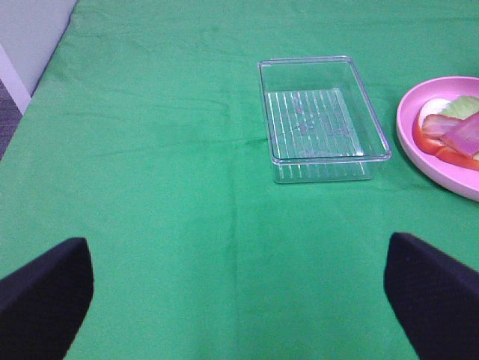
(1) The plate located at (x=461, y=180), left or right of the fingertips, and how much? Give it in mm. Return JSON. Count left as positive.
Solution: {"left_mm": -267}
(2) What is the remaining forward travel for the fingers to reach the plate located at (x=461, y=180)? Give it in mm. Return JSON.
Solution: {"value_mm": 298}
